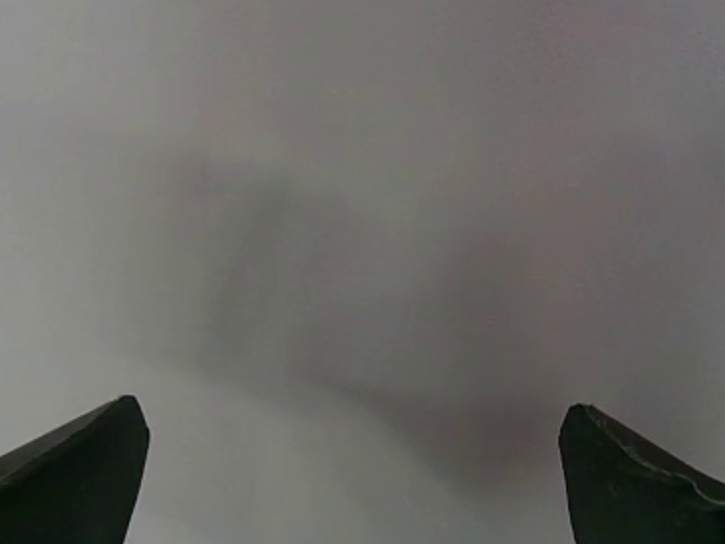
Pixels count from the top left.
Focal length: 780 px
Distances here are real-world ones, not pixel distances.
> Checking: how far is the spot at pixel <28, 320> from the spot at pixel <145, 36>?
7.4cm
> which of the spot at pixel <441, 404> and the spot at pixel <163, 479> does the camera see from farther away
the spot at pixel <163, 479>
> Could you estimate how far the spot at pixel <28, 320> is from the camera?
18.7cm
> What distance separates the spot at pixel <275, 437> from the camera?
17.7cm
> what is distance of the spot at pixel <145, 36> to the camera
15.9cm
> How much distance separates the camera from the spot at pixel <245, 128>?
15.9cm
> How far into the scene is the spot at pixel <380, 402>, counting from the camera?
16.7cm
> Estimate, in the real 3D scene, the distance from the spot at pixel <245, 128> to the spot at pixel <163, 479>.
8.9cm
